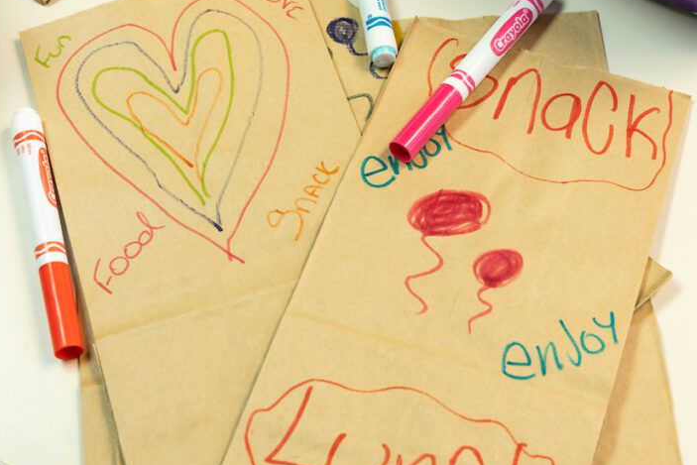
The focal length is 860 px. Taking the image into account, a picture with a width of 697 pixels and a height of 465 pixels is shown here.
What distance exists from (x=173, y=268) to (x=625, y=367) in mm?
257

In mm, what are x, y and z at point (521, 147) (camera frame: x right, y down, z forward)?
(104, -51, 520)

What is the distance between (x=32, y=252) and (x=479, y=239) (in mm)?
263

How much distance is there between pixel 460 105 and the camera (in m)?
0.54

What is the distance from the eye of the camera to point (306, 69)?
0.56m

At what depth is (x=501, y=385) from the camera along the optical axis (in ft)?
1.45

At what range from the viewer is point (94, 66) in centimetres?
57

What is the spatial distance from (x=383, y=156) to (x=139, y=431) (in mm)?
211

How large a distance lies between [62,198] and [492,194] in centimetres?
26

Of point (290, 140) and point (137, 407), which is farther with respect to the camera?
point (290, 140)

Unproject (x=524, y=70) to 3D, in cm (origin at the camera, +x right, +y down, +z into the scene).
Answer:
(11, -10, 55)

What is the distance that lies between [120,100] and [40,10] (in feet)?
0.37

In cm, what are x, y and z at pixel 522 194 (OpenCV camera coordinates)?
(10, -2, 50)

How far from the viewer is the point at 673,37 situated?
584 mm

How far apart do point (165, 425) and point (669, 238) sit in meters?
0.31

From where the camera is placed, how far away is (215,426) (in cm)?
44

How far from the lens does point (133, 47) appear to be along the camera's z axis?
0.57 meters

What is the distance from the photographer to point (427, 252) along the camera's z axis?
485mm

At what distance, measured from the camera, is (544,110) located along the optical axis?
0.54 metres
